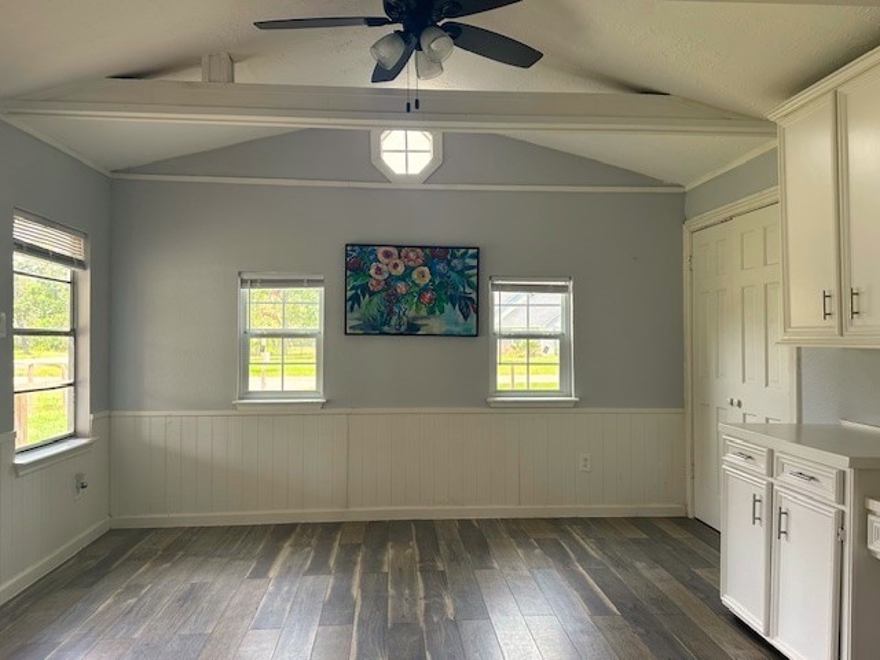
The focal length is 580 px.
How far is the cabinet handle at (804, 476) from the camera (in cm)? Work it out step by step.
Opposite edges: (790, 472), (818, 481)
Actual size ≈ 11.7 cm
Size in pixels = √((818 − 790)² + (481 − 472)²) = 29 px
Depth = focal length × actual size / size in pixels = 580 × 11.7 / 29 = 234.0 cm
